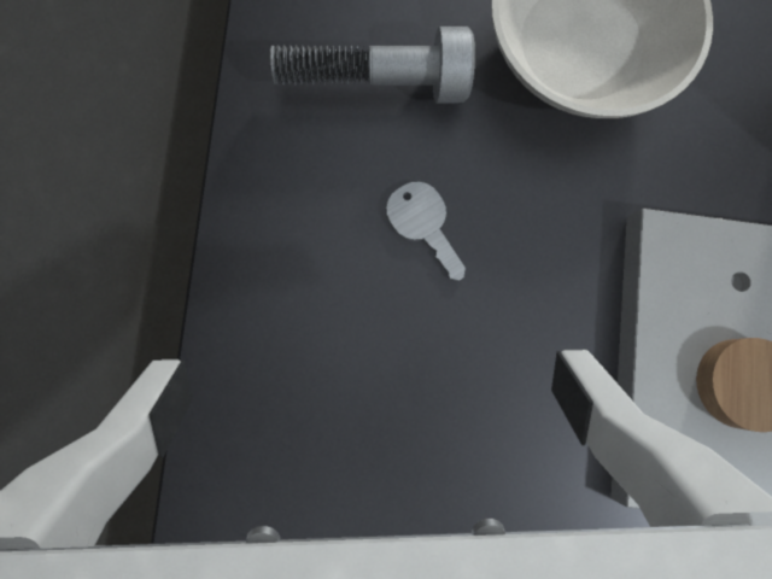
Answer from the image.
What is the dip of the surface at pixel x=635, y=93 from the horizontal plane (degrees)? 44
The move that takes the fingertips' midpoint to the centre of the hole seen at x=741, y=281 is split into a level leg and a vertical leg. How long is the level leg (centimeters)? 16.0
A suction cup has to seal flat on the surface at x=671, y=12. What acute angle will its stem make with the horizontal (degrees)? 40
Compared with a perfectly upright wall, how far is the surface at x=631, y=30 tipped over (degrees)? 90
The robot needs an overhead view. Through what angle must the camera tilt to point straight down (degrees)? 9
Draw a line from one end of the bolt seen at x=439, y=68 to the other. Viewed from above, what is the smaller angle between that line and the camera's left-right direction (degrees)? 1
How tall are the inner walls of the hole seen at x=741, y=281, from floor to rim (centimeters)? 0.5
